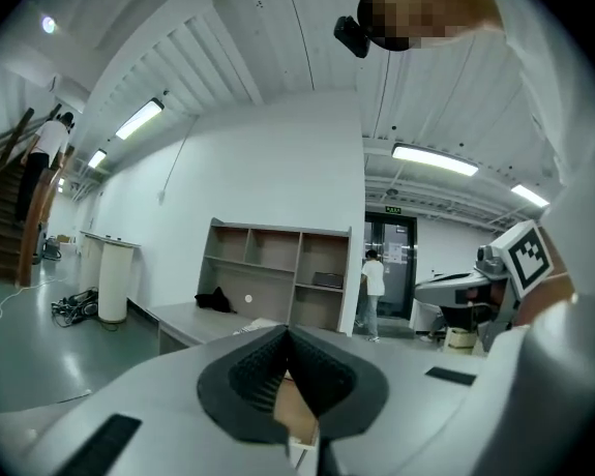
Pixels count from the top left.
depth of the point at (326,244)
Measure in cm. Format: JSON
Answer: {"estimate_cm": 93.2}
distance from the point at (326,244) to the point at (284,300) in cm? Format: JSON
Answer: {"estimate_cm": 42.4}
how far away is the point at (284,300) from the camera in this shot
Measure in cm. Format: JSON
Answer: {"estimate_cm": 89.7}
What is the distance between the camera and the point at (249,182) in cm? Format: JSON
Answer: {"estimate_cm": 116.2}
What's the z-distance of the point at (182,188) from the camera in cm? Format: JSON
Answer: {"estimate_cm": 133.2}
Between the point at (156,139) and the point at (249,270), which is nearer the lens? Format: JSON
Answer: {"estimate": "point at (249,270)"}
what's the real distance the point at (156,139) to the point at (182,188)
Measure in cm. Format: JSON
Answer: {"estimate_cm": 183.4}
